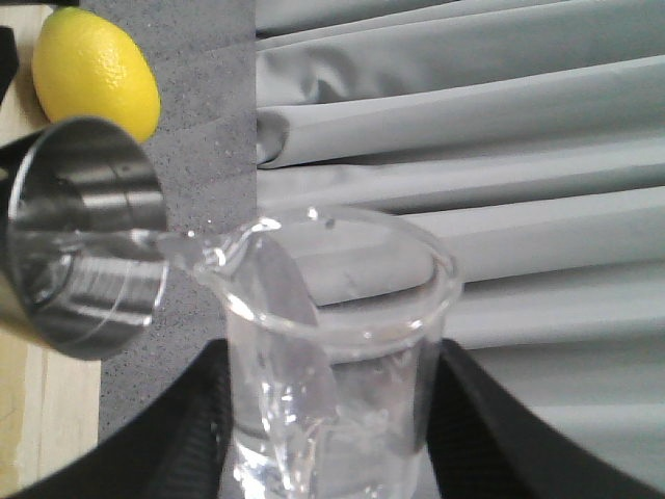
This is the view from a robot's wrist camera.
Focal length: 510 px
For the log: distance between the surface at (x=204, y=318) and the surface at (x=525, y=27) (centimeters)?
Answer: Somewhere around 53.6 cm.
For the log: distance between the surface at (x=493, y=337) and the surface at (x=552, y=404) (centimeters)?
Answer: Somewhere around 8.9 cm.
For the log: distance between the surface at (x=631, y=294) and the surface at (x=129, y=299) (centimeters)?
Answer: Somewhere around 58.6 cm.
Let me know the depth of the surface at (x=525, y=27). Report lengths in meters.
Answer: About 0.660 m.
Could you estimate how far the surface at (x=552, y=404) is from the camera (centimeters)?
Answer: About 54.4 cm from the camera.
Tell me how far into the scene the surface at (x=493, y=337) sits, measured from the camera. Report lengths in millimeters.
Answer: 572 mm.
